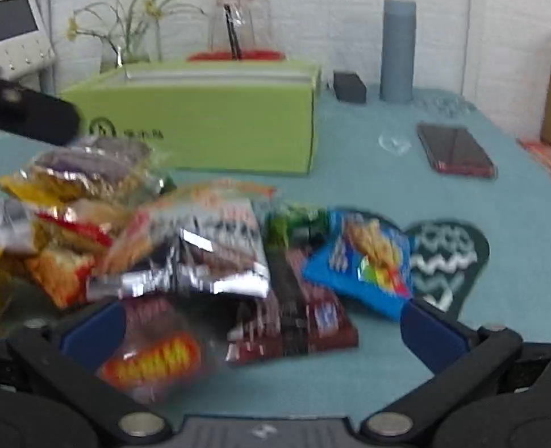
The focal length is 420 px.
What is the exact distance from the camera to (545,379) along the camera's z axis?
0.208 feet

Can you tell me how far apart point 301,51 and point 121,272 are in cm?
74.9

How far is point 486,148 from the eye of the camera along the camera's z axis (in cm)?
49.6

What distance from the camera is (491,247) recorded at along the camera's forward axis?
1.000 feet

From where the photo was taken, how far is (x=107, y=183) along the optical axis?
27.8cm

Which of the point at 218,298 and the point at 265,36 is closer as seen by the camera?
the point at 218,298

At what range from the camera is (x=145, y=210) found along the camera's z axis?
23.2cm

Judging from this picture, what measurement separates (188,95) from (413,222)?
9.47 inches

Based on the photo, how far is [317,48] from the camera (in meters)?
0.82

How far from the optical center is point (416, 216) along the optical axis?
349 millimetres

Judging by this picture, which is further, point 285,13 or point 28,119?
point 285,13

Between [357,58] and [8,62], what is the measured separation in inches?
29.39

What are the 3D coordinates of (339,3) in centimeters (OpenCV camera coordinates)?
(13.3, -44.5, 76.6)

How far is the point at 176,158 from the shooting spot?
0.43 metres

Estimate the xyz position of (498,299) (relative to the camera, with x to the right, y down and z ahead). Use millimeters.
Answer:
(149, 52, 252)

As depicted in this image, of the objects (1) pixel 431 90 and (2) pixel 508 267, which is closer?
(2) pixel 508 267

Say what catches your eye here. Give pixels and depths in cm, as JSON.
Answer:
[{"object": "dark red packet", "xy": [153, 355], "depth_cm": 18.7}, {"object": "box", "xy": [209, 116], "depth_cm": 40.0}, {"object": "chocolate bar pack", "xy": [300, 320], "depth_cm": 21.6}]

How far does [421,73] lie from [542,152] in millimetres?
306
